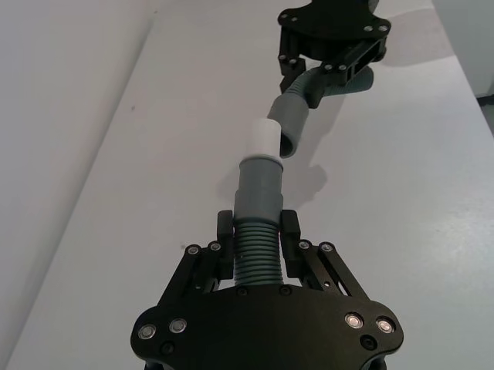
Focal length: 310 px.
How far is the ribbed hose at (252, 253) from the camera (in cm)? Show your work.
Real size ≈ 2.2 cm
Edge pixels: (235, 253), (279, 253)
Size in the image = 279 − 235 = 44 px
Distance from the camera = focal length × real size / size in the image = 310 × 2.2 / 44 = 15.5 cm
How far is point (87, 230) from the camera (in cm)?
33.7
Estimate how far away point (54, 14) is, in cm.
38.5
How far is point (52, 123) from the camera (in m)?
0.373
